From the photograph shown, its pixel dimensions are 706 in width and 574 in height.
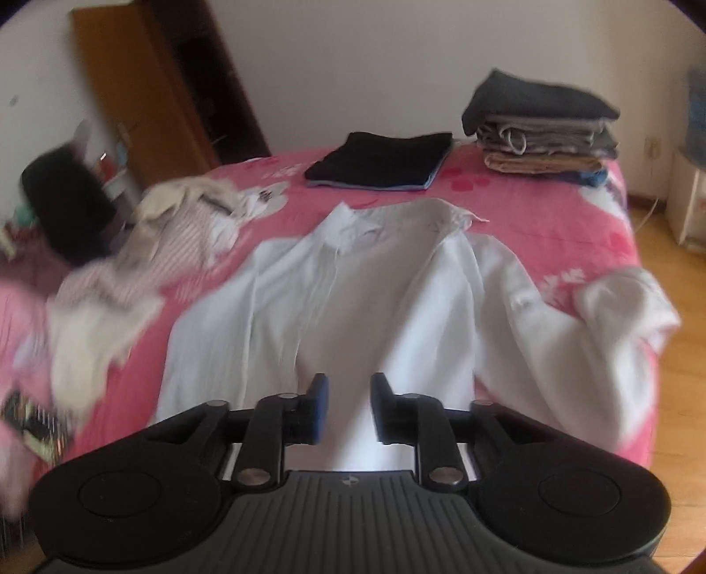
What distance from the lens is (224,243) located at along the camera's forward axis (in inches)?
23.95

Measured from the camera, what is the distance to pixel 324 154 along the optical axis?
0.870 metres

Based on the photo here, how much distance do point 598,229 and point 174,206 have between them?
0.714 meters

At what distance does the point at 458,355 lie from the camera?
0.280 meters

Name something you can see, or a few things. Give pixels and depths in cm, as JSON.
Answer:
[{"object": "white shirt", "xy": [353, 300], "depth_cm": 41.3}, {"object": "bed", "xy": [552, 208], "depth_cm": 42.9}]

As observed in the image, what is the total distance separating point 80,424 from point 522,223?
2.583 feet

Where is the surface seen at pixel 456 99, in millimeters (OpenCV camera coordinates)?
(466, -911, 1212)

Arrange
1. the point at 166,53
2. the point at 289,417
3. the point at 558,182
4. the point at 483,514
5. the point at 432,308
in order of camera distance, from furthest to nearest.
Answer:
the point at 166,53
the point at 558,182
the point at 432,308
the point at 289,417
the point at 483,514

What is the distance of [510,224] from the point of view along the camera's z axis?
43.0 cm

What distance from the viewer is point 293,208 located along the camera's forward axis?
0.662m

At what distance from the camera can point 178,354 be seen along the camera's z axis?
0.420 meters

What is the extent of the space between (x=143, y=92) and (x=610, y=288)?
2526 millimetres

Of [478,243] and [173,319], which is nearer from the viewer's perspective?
[478,243]

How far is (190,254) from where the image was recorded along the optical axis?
1.840ft

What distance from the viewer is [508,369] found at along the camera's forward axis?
25.4cm

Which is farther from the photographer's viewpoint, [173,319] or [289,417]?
[173,319]

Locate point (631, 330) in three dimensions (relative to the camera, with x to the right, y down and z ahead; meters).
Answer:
(0.239, 0.023, 0.206)

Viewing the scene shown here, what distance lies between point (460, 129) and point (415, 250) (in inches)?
47.99
